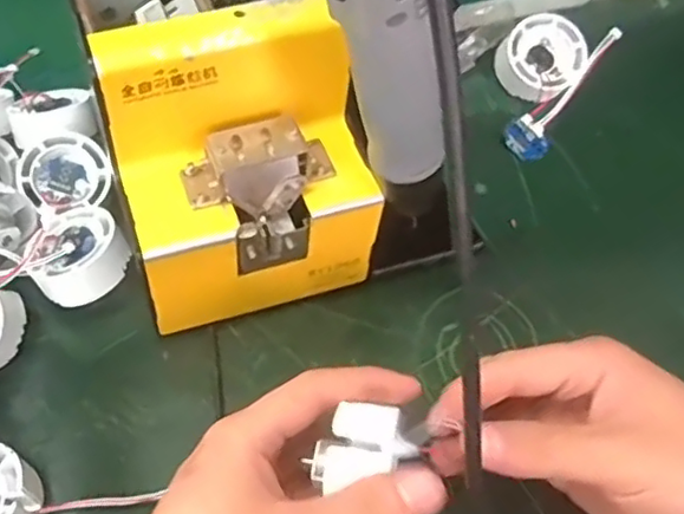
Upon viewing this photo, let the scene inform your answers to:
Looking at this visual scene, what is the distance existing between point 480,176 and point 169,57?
243 mm

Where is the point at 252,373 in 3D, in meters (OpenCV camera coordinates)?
(-0.049, 0.063, 0.370)

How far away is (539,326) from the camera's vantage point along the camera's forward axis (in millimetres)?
411

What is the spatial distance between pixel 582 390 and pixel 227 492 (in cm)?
14.9

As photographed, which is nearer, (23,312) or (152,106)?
(152,106)

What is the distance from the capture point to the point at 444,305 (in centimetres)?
40.8

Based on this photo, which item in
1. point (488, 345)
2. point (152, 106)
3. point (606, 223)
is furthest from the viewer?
point (606, 223)

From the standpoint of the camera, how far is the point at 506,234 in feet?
1.476

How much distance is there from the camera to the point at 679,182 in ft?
1.588

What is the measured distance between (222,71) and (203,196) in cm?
5.9

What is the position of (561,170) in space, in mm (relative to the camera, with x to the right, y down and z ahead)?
(141, -56, 487)

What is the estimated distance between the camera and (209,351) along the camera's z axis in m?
0.375

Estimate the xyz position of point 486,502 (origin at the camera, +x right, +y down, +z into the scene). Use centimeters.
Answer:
(6.5, 11.4, 33.6)

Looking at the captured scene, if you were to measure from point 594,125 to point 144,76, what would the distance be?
328mm

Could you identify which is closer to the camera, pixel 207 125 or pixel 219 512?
pixel 219 512

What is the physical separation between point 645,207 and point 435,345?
0.584 ft

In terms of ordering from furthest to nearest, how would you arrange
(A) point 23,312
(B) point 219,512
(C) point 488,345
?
(C) point 488,345, (A) point 23,312, (B) point 219,512

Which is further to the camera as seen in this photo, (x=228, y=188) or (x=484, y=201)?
(x=484, y=201)

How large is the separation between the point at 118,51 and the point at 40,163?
133 millimetres

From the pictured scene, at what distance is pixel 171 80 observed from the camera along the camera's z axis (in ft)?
1.017

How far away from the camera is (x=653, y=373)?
29.5 cm

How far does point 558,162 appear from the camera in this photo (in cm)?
48.9

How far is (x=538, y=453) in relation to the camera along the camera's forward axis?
27.7 cm
